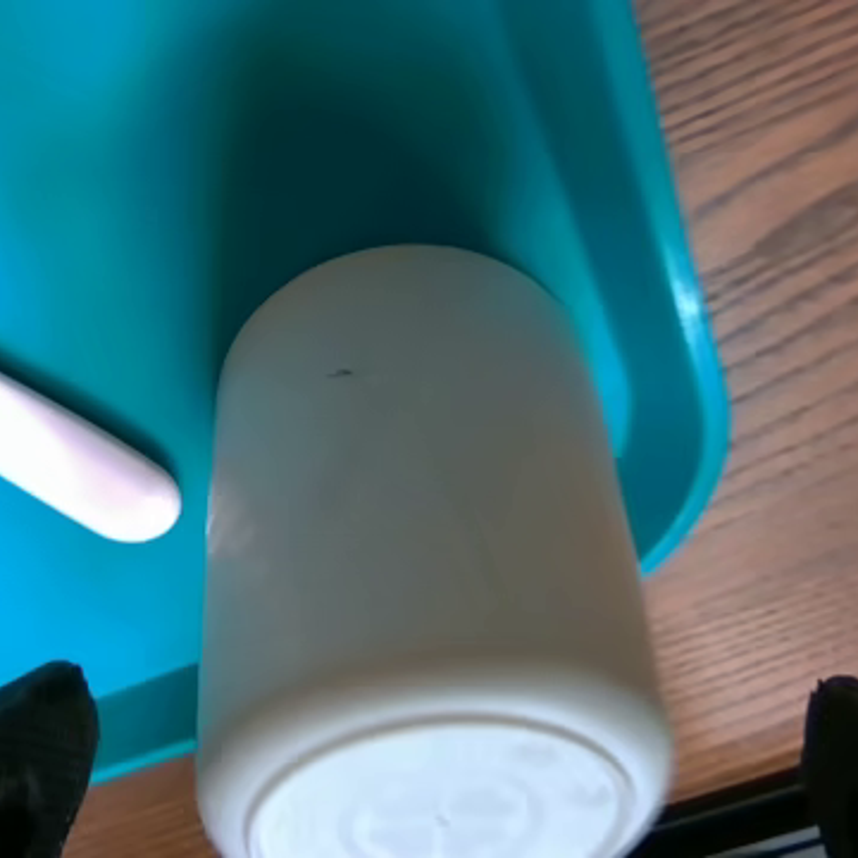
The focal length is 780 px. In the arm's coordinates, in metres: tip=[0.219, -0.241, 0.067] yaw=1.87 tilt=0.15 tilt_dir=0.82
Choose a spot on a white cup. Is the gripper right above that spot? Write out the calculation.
White cup: at (432, 723)
Going straight down, the gripper lands at: (445, 704)
Error right in the image ≈ -0.002 m
Error up in the image ≈ 0.014 m, after correcting for the viewing angle (in raw pixels, the point is below the landing spot)
Image right, in the arm's axes = (cos(yaw), sin(yaw)) = (cos(1.87), sin(1.87)) = (-0.295, 0.956)
Image up, in the arm's axes = (-sin(yaw), cos(yaw)) = (-0.956, -0.295)
Move = error right × image right + error up × image up = -0.002 × (-0.295, 0.956) + 0.014 × (-0.956, -0.295) = (-0.013, -0.006) m
Goal = tip + move = (0.219, -0.241) + (-0.013, -0.006) = (0.206, -0.247) m
Length of the move = √((-0.013)² + (-0.006)²) = 0.014 m
Lined up (within 0.02 m)? 0.014 < 0.02, so yes
